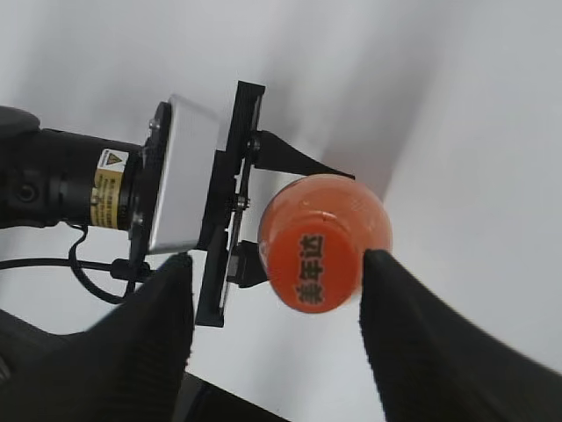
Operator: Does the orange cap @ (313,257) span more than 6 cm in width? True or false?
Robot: False
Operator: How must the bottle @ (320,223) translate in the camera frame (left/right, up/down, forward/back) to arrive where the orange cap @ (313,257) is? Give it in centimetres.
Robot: 0.3 to the left; 1.0 down; 0.2 back
